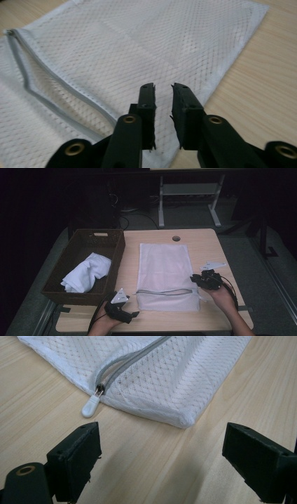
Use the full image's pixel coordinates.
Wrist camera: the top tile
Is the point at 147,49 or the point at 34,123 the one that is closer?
the point at 34,123

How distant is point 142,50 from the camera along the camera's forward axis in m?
0.215

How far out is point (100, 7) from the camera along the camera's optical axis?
0.879 ft

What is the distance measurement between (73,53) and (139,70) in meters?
0.101

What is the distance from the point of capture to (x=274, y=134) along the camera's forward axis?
155 mm

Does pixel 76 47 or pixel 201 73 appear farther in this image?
pixel 76 47

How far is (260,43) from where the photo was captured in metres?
0.218

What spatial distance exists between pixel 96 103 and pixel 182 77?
109 millimetres

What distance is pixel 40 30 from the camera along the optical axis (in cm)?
24.1

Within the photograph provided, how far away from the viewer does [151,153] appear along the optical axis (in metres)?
0.146

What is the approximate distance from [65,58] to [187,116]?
0.198 metres

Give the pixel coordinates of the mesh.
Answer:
(123, 53)

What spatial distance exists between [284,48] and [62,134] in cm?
30.4

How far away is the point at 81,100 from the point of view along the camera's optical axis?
17.7 centimetres

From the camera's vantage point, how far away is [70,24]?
247 millimetres

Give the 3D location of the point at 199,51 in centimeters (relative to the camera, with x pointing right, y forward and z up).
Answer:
(7.2, 21.2, 4.5)

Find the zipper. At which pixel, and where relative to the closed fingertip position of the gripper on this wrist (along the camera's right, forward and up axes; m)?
(69, 88), offset (-0.105, 0.074, 0.001)

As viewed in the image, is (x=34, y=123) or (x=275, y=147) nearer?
(x=275, y=147)

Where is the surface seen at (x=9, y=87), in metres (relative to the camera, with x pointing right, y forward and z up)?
(-0.172, 0.188, -0.005)
